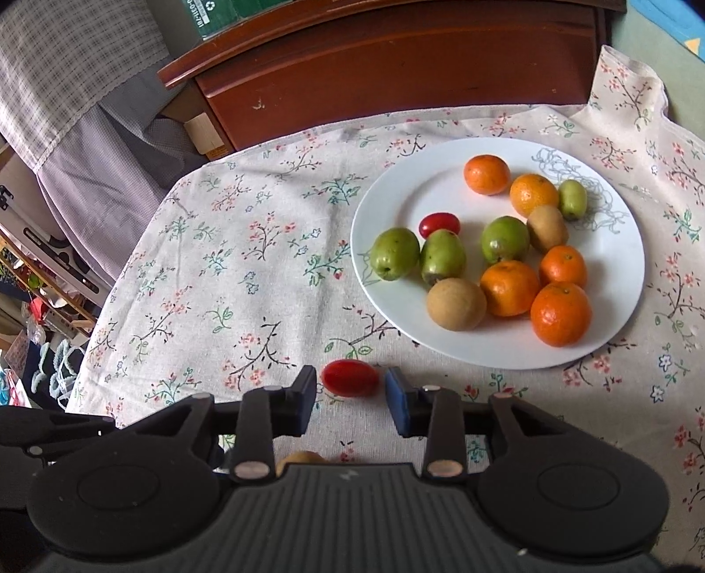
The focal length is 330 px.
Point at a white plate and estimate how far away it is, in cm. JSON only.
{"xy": [397, 185], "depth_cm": 24.3}
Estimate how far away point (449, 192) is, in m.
0.23
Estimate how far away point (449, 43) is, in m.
0.23
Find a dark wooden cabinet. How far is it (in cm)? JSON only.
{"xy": [397, 66], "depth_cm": 25.8}
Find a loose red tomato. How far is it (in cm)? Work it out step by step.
Position in the image: (350, 378)
Edges: (349, 397), (351, 359)
Size in the image = sqrt((351 - 349)**2 + (397 - 359)**2) = 38 px
True size ~ 2.0 cm
Depth = focal length * true size / size in the image = 330 * 2.0 / 38 = 17.4 cm
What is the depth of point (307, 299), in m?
0.22
